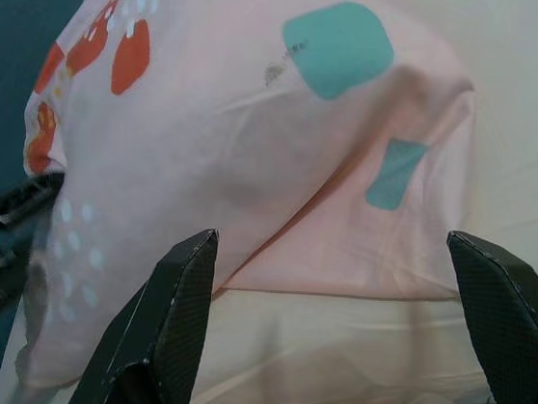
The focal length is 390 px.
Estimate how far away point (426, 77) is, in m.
0.188
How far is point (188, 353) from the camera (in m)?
0.083
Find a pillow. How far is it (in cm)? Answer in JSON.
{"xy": [274, 107], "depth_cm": 20.0}
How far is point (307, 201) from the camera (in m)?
0.228
